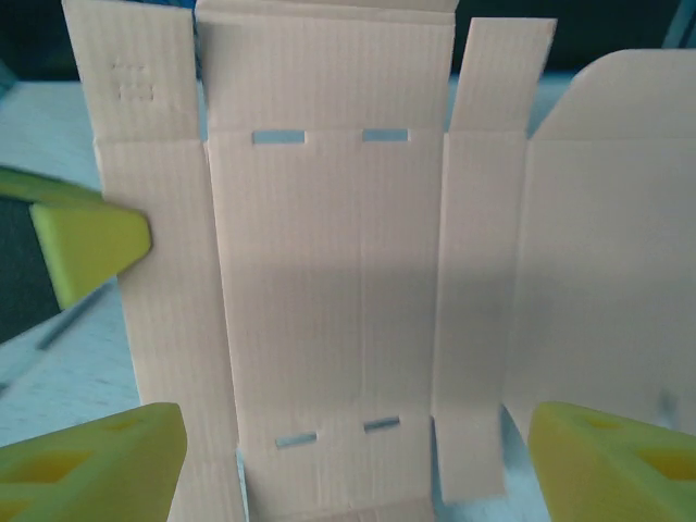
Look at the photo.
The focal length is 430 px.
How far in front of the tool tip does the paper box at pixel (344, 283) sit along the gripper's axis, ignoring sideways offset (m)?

0.095 meters.

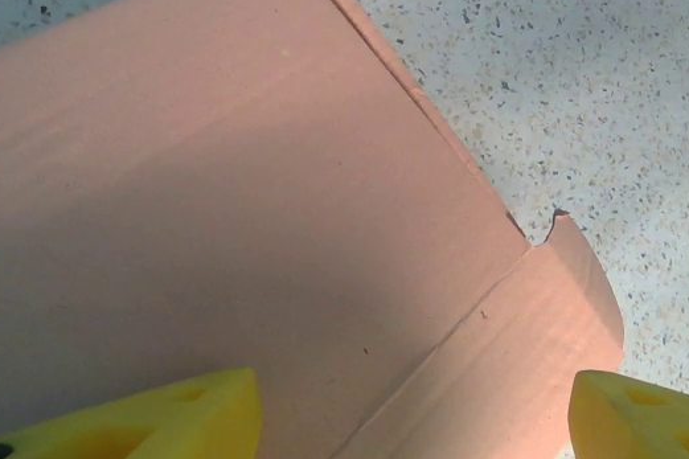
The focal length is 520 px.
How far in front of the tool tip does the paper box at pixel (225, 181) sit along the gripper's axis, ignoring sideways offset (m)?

0.027 meters.

